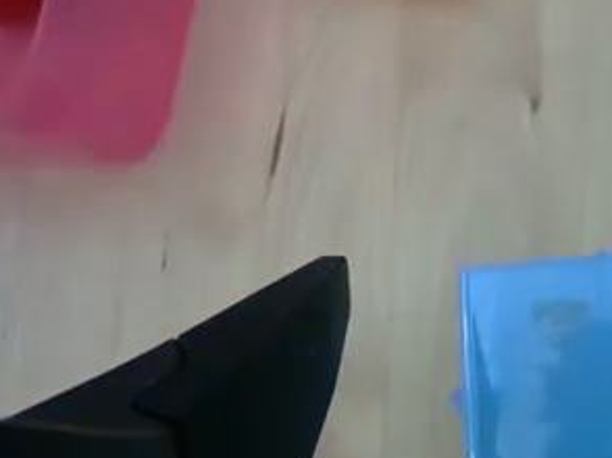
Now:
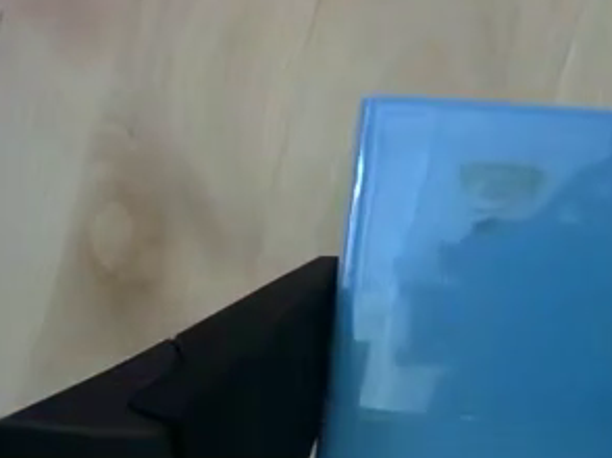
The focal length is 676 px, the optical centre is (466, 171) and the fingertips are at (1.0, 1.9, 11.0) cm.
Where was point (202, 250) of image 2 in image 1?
[347, 392]
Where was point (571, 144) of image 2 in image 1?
[604, 282]
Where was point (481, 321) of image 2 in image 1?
[563, 410]
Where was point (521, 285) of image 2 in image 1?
[584, 380]
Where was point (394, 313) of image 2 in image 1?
[505, 416]
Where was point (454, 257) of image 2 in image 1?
[537, 372]
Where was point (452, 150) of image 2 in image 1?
[522, 295]
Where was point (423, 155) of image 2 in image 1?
[503, 301]
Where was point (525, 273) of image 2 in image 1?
[585, 371]
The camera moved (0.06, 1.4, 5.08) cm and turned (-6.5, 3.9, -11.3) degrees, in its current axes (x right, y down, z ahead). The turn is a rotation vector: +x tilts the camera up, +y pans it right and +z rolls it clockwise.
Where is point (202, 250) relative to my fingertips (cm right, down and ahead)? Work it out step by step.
Match in image 1: (347, 392)
Lens distortion: small
With the camera's turn undone = (347, 392) rotated by (6.5, -3.9, 11.3) degrees = (270, 282)
Disparity in x = 270 - 202 = 68 px
Pixels from centre = 270 - 466 = -196 px
Depth = (focal length × move right - pixels from centre × move ahead) / disparity = (676 × 0.06 - (-196) × 5.08) / 68 = (40.56 - (-995.68)) / 68 = 1036.24 / 68 = 15.2 cm
Right of the camera = (x - centre x) × depth / focal length = (202 - 466) × 15.2 / 676 = -5.9 cm
Down from the camera = (y - centre y) × depth / focal length = (250 - 171) × 15.2 / 676 = 1.8 cm
From the fingertips = (right, down, depth) - fingertips = (-5.9, 1.8, 15.2) - (1.0, 1.9, 11.0) = (-6.9, -0.1, 4.2) cm
Between the fingers? no
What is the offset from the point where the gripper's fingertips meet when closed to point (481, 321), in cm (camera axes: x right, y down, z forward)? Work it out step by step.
Match in image 1: (563, 410)
Lens distortion: small, but the shift is too small to rely on once the turn is undone
Depth ≈ 9.1 cm
Right of the camera = (x - centre x) × depth / focal length = (481 - 466) × 9.1 / 676 = 0.2 cm
Down from the camera = (y - centre y) × depth / focal length = (321 - 171) × 9.1 / 676 = 2.0 cm
From the fingertips = (right, down, depth) - fingertips = (0.2, 2.0, 9.1) - (1.0, 1.9, 11.0) = (-0.8, 0.1, -1.9) cm
Between the fingers? yes
